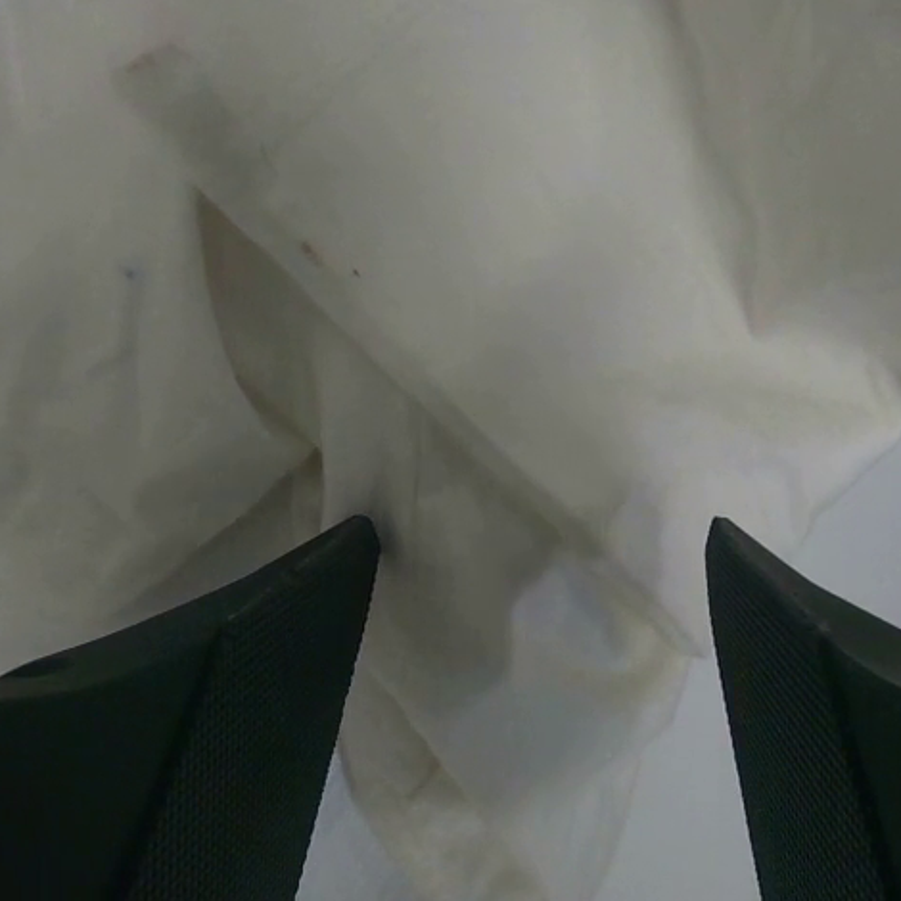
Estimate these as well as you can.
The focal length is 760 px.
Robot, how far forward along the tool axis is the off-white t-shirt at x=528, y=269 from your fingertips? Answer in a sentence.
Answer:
Ignoring sideways offset, the off-white t-shirt at x=528, y=269 is ahead of the fingertips along the tool axis by 6.3 cm.
